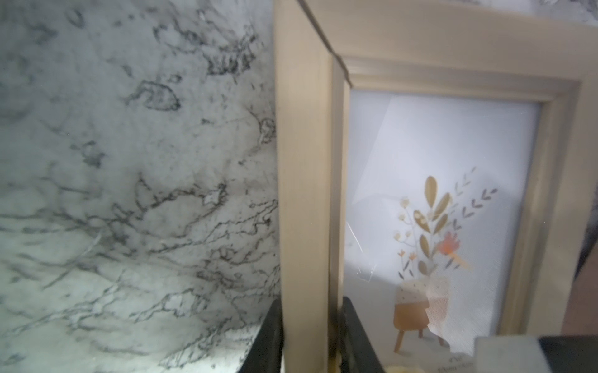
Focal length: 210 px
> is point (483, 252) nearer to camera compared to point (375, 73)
No
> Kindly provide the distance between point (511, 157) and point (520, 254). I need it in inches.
Around 1.8 inches, point to point.
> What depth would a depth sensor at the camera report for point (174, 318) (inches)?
Depth: 3.3 inches.
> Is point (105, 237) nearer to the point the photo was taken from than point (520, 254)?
Yes
